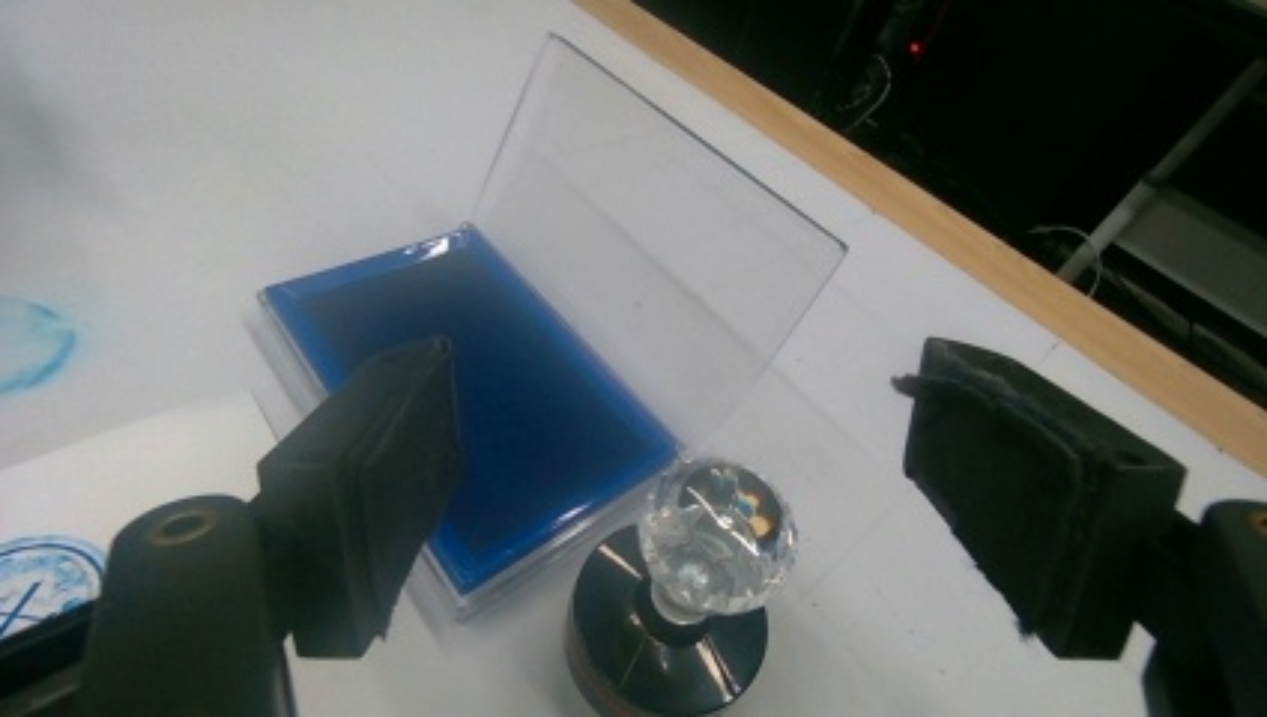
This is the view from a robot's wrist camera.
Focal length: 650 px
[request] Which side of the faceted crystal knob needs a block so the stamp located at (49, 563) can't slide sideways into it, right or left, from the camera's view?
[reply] left
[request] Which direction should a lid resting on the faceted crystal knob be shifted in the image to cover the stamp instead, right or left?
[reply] left
